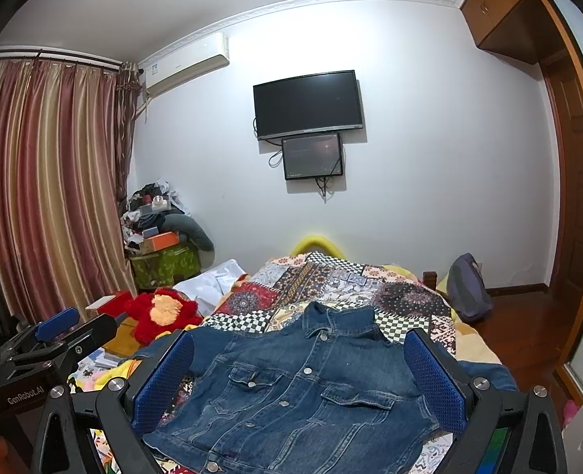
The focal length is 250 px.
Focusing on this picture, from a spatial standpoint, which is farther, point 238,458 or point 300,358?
point 300,358

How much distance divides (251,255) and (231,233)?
251 mm

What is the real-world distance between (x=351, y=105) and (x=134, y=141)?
6.956 ft

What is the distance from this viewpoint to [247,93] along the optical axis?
1.716m

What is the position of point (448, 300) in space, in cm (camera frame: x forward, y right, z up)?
(144.5, 109.9, -42.5)

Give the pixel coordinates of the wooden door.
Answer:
[572, 186]

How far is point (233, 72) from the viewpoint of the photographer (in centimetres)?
169.8

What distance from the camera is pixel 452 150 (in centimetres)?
143.7

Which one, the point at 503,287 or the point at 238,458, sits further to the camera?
the point at 503,287

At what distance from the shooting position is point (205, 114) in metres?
1.842

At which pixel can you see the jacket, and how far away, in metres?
(296, 397), 0.407 metres

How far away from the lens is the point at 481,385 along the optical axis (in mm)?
56

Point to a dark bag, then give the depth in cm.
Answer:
[468,287], 134.9 cm

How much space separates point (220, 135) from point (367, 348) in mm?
1878

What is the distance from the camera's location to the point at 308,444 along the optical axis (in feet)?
0.774

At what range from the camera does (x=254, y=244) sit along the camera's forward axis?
1993mm

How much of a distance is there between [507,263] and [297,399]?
2057 millimetres

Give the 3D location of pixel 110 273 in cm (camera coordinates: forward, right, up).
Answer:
(159.1, -145.0, -25.8)

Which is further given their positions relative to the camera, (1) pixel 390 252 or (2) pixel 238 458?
(1) pixel 390 252

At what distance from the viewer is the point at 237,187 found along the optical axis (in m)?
1.915
